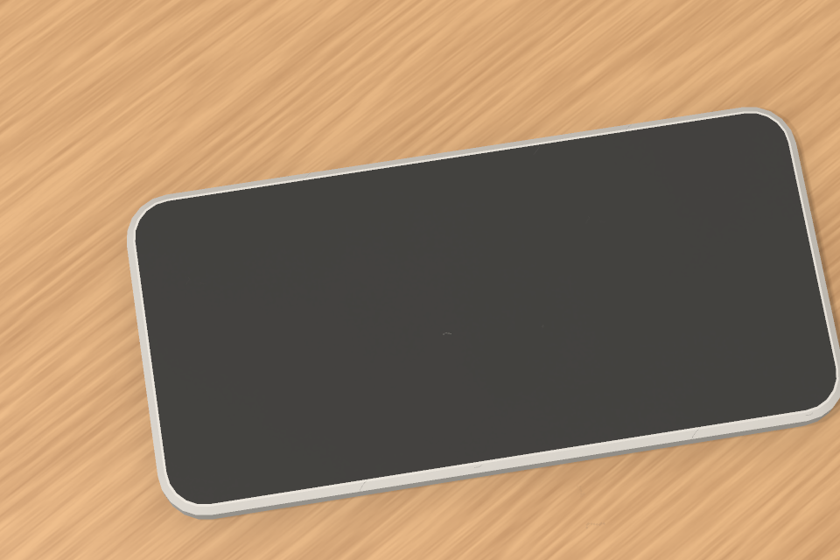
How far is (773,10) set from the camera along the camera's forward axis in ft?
1.773

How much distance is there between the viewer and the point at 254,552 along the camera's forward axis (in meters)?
0.508

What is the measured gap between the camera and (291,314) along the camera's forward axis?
0.513 metres

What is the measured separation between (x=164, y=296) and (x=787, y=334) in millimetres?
131

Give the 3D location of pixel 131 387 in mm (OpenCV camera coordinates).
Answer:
(-61, 23, 517)

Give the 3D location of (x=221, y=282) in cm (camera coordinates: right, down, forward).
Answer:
(-4.2, 0.0, 51.5)

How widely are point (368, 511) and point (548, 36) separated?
113mm

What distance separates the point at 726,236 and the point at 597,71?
0.049 meters

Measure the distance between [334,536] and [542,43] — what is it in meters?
0.118

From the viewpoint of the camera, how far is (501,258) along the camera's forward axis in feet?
1.694

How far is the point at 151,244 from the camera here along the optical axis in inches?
20.35

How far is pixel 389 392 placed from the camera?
20.03 inches

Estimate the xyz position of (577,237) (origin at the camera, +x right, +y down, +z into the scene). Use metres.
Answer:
(0.033, -0.009, 0.518)

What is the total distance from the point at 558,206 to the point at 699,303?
0.119 feet

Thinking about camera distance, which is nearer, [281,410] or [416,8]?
[281,410]

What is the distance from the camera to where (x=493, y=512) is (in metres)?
0.510

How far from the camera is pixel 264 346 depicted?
1.677ft

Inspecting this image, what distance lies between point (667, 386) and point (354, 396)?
6.5cm

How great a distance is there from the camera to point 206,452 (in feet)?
1.657
